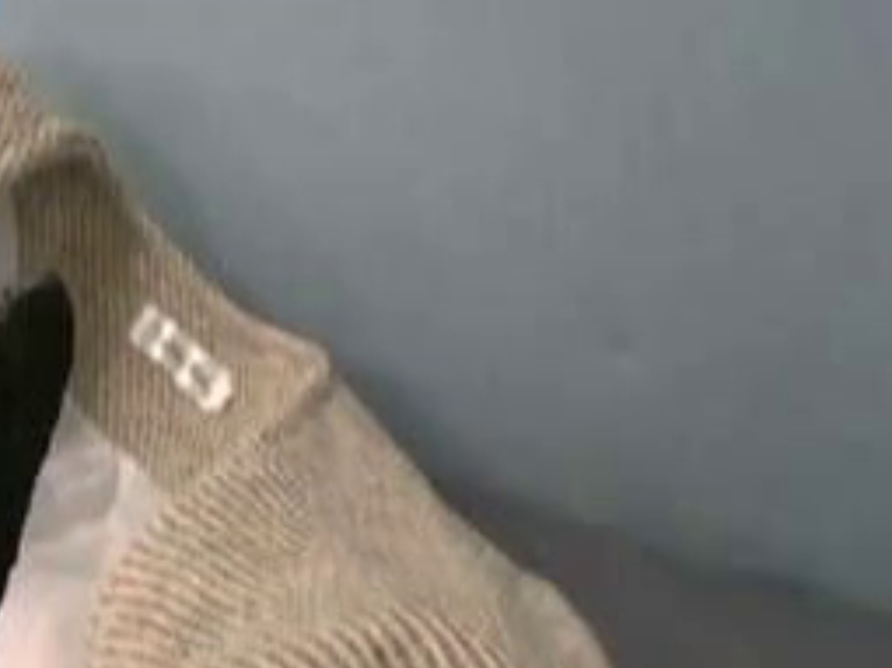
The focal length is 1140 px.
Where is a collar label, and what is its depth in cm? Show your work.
Location: (183, 365)
Endpoints: (137, 319), (230, 404)
Span in the image = √((230 − 137)² + (404 − 319)²) = 126 px
Real span ≈ 5.4 cm
Distance = focal length × real span / span in the image = 1140 × 5.4 / 126 = 48.9 cm
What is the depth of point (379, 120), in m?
0.49
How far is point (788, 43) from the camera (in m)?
0.41
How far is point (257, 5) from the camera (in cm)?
49.7
